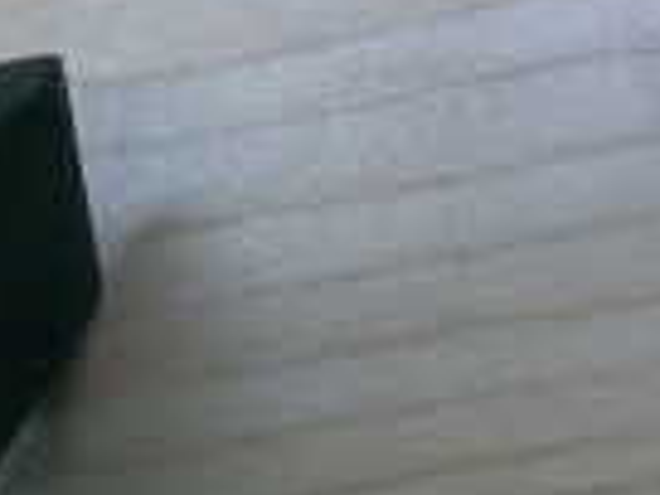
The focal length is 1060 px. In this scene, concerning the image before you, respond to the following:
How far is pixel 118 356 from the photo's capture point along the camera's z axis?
103 mm

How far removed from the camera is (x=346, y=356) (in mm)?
100

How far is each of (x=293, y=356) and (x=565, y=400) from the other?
2.5 centimetres

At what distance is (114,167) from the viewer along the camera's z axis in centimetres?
10.9

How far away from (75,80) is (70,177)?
0.027 metres

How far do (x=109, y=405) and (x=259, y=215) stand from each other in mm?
21

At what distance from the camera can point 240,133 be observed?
10.7 cm

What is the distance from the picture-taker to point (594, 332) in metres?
0.096

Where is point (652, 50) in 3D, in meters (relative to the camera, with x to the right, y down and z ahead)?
(0.033, -0.020, 0.102)

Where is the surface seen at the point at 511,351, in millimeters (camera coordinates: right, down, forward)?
(17, 10, 97)

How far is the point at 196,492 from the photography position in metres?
0.099

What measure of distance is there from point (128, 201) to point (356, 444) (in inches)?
1.27

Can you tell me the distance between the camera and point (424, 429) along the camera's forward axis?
0.097 m

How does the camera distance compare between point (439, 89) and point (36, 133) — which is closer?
point (36, 133)

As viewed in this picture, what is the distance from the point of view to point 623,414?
94 millimetres

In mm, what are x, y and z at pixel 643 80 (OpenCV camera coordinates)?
(31, -17, 102)

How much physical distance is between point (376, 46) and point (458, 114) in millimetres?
11

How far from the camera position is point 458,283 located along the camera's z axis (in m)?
0.100
